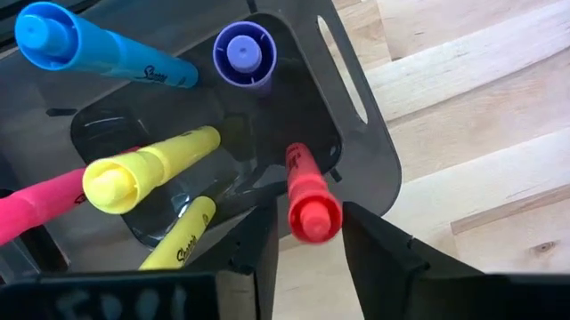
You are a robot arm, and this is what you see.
What depth does the camera see point [175, 134] at?
Answer: 8.2 inches
Check if the red marker at [310, 195] is closer to camera than point [495, 53]. Answer yes or no.
Answer: Yes
Tell me the distance between the camera and point [58, 249].
Answer: 8.9 inches
Guess how far point [203, 236] is from the lens.
Answer: 8.9 inches
distance from camera to point [261, 268]?
Answer: 2.7 inches
Find the distance between point [1, 189] and the camera.
Answer: 8.2 inches
For this image, determine the depth of point [77, 46].
Answer: 3.3 inches
